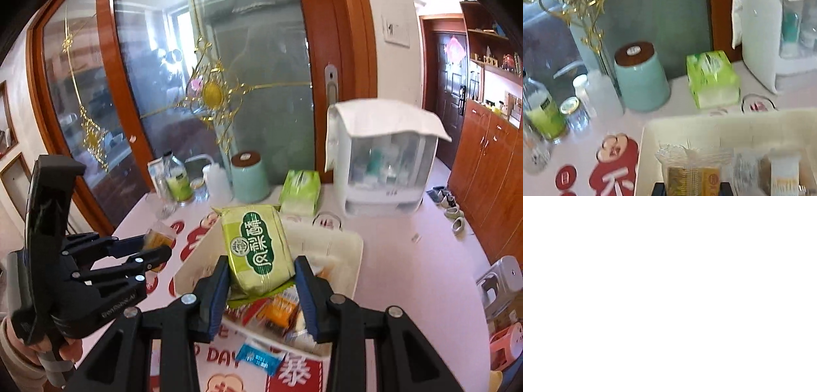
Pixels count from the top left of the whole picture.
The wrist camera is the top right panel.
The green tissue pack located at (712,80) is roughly 11.1 centimeters across.
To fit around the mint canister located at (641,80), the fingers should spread 10.3 centimeters.
